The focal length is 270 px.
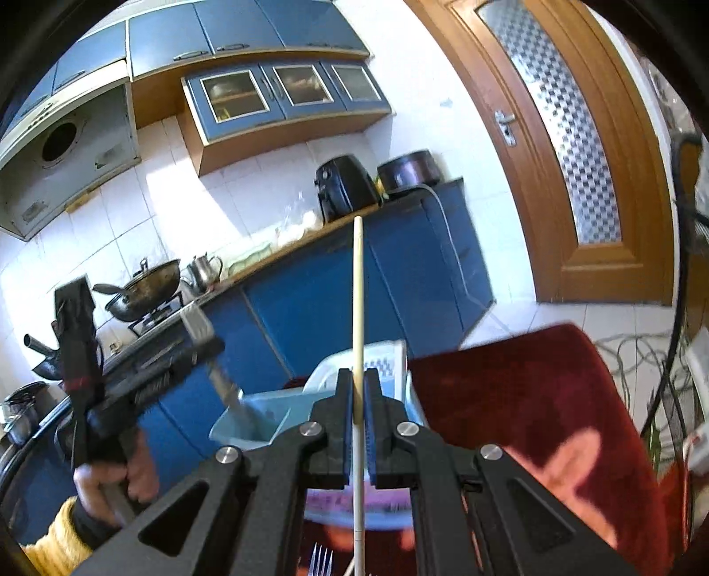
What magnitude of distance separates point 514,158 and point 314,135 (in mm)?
1053

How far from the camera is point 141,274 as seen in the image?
62.8 centimetres

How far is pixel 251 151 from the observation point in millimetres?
1085

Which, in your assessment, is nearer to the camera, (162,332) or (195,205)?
(162,332)

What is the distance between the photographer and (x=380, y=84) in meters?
1.233

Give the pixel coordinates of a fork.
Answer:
(321, 561)

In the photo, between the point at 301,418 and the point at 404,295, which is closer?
the point at 301,418

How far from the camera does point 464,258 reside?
4.326ft

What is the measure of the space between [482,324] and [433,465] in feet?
5.001

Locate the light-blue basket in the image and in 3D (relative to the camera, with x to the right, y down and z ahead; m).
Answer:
(246, 428), at (-0.115, 0.128, 0.251)

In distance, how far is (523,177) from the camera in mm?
1007

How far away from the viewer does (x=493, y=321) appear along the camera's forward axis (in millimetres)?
1384

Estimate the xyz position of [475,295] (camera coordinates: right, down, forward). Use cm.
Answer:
(66.3, -6.8, 139.5)

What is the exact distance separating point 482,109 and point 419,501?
4.813ft

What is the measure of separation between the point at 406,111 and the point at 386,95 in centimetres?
17.4

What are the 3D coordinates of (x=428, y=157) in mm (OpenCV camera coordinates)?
(379, -773, 1215)

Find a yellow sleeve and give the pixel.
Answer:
[60, 538]

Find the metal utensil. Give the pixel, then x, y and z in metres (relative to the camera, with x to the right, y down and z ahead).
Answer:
(231,390), at (-0.129, 0.086, 0.252)

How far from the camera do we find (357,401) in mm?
107

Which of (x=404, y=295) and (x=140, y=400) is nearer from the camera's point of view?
(x=140, y=400)

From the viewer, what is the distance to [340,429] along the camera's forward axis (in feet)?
0.263
